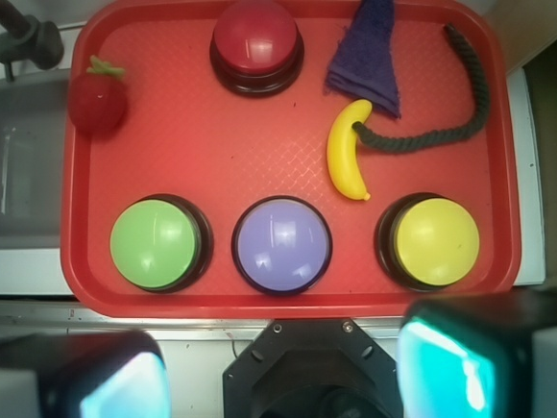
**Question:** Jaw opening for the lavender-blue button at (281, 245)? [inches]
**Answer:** It measures about 3.1 in.

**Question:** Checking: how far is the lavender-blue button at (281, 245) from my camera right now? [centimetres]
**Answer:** It's about 24.8 cm away.

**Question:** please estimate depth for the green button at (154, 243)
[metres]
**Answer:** The green button at (154, 243) sits about 0.245 m away.

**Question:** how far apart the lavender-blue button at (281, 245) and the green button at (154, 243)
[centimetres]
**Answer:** Estimated: 10.0 cm.

